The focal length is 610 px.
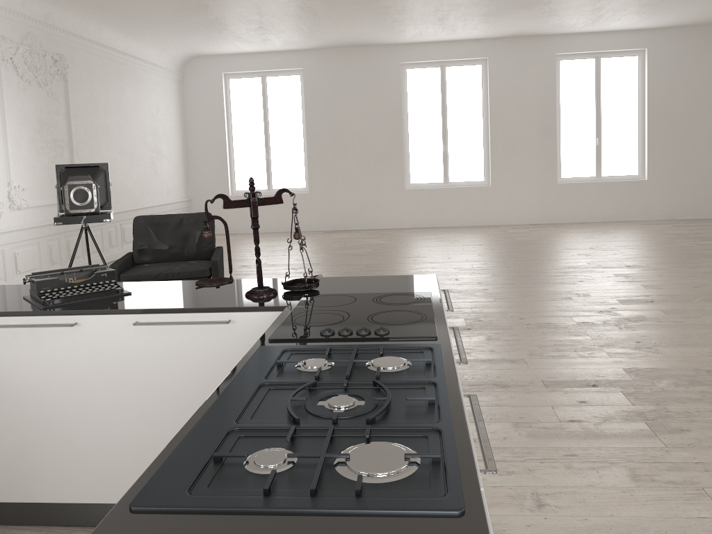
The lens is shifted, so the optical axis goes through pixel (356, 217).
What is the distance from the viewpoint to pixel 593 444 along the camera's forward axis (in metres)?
2.98

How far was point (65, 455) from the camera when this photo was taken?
8.02 ft

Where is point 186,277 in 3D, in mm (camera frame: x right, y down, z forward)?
(-1547, 542, 5618)

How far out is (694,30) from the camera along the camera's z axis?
479 inches

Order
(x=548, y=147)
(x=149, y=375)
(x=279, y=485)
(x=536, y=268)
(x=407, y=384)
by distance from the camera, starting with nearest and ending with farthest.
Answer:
(x=279, y=485), (x=407, y=384), (x=149, y=375), (x=536, y=268), (x=548, y=147)

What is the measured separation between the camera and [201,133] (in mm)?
13258

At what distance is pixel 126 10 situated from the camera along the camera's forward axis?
9133 mm

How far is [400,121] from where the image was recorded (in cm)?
1285

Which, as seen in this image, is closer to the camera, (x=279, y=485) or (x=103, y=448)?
(x=279, y=485)

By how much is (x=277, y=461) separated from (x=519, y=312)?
479cm

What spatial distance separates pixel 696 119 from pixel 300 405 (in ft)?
43.3

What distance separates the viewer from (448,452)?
1.09 meters

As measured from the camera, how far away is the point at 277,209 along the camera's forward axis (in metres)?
13.3

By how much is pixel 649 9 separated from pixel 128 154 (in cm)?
926

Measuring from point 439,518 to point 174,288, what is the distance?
206cm

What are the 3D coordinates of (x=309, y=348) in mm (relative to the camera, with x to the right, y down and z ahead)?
(-131, 369, 1743)

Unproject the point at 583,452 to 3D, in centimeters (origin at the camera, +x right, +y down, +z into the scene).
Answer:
(108, 111, 290)

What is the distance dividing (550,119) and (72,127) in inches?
350

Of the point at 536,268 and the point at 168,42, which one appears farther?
the point at 168,42

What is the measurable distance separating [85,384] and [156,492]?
161cm

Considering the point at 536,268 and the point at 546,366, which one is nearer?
the point at 546,366

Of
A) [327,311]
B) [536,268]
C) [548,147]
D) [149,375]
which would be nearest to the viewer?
[327,311]

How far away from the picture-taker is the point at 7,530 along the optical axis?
2.47 meters
